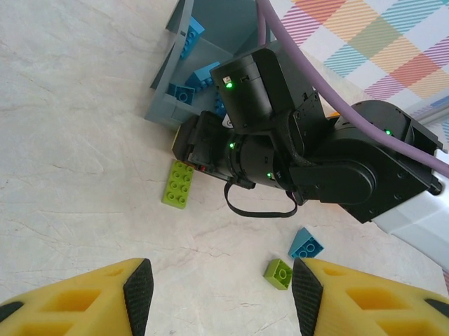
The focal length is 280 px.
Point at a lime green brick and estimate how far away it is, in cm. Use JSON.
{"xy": [177, 192], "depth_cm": 37.3}
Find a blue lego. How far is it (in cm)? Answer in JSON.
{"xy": [306, 246], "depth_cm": 43.9}
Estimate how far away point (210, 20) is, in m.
0.48
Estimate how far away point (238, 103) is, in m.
0.22
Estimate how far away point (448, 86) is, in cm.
77.8
